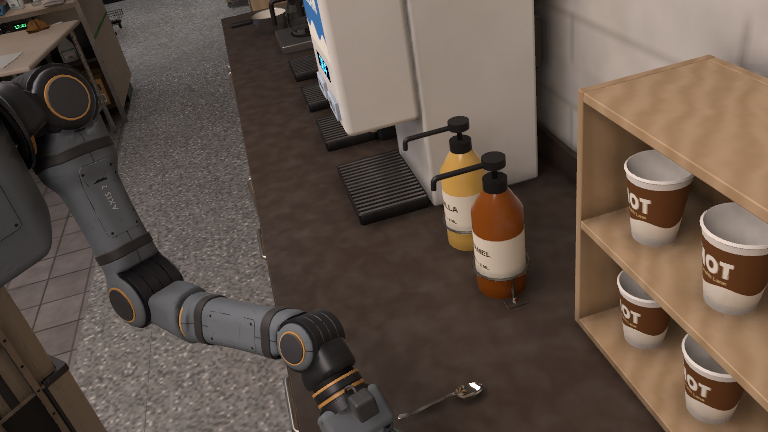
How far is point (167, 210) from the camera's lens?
11.355 feet

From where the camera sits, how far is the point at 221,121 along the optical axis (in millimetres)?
4405

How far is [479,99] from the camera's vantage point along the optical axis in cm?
130.5

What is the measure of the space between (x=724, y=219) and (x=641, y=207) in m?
0.110

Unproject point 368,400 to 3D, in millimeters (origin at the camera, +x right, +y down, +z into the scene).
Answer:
(-16, 194, 658)

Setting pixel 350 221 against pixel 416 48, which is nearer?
pixel 416 48

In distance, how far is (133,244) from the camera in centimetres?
90.9

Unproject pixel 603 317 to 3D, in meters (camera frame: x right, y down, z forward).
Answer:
(0.365, 0.169, 1.039)

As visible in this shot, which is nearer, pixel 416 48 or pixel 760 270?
pixel 760 270

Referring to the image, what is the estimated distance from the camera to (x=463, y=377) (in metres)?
0.998

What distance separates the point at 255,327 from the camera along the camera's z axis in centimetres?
79.0

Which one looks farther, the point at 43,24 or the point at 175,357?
the point at 43,24

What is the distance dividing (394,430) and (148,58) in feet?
19.656

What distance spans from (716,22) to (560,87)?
51.0cm

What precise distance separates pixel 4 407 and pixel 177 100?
4.176 m

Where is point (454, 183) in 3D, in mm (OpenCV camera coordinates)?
(134, -62, 1185)

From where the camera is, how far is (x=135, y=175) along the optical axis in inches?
153.39

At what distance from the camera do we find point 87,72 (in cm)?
427.0

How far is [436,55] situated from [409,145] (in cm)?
29.8

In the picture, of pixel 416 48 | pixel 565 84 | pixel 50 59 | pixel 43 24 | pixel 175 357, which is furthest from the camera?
pixel 50 59

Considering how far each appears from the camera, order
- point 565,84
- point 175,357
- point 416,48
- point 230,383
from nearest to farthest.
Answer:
point 416,48 → point 565,84 → point 230,383 → point 175,357

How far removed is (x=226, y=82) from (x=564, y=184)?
13.627 feet

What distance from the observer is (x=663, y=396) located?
0.894 m
